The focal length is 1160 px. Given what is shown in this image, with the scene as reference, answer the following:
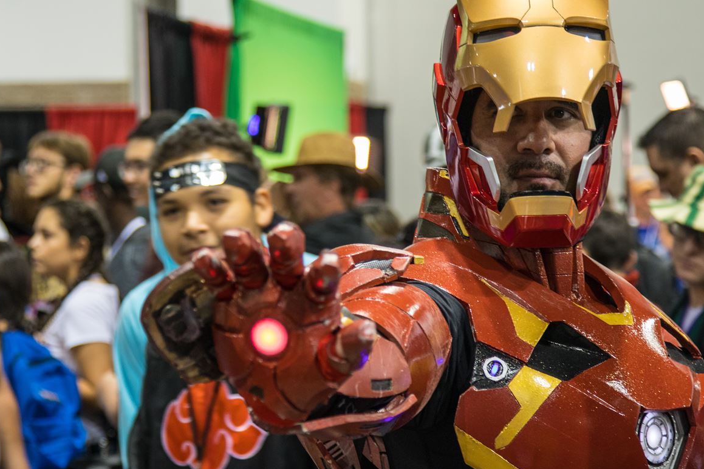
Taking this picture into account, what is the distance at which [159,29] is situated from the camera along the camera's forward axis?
8802 mm

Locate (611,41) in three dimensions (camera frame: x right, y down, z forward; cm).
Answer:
(38, -28, 170)

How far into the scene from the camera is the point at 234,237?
112cm

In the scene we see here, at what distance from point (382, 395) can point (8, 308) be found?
321 cm

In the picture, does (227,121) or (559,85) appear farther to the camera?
(227,121)

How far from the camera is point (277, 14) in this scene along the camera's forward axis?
10453 mm

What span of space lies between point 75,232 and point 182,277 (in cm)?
342

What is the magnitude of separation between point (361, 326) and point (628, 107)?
405 inches

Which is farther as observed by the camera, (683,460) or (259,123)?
(259,123)

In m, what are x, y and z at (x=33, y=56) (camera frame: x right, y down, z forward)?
(-3.16, -1.76, 11.42)

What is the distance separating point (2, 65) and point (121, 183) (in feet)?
22.3

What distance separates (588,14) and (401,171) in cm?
1099

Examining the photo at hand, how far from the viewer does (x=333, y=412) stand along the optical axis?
4.09 feet

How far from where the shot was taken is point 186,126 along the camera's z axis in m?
2.83

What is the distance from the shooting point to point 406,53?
11036 millimetres

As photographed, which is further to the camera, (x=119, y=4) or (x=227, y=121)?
(x=119, y=4)

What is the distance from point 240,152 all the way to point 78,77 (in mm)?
9003

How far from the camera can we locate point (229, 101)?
29.8ft

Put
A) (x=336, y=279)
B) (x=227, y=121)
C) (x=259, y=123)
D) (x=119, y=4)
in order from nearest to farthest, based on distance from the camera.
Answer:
1. (x=336, y=279)
2. (x=227, y=121)
3. (x=259, y=123)
4. (x=119, y=4)

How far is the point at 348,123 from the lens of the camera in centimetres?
1207

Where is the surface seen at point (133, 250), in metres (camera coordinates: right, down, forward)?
(-0.81, 0.06, 4.29)

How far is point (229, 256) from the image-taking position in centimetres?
113

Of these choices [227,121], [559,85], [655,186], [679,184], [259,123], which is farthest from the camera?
[655,186]
